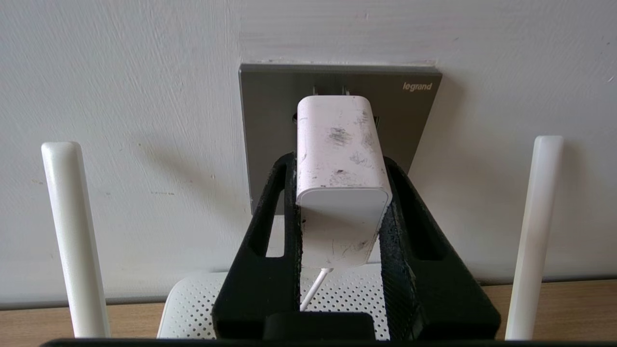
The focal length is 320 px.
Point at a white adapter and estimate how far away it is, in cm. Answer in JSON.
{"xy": [338, 144], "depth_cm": 10.7}
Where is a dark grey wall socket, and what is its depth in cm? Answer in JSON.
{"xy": [414, 116], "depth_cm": 14.8}
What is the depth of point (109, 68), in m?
0.131
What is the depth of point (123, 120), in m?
0.147
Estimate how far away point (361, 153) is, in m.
0.104
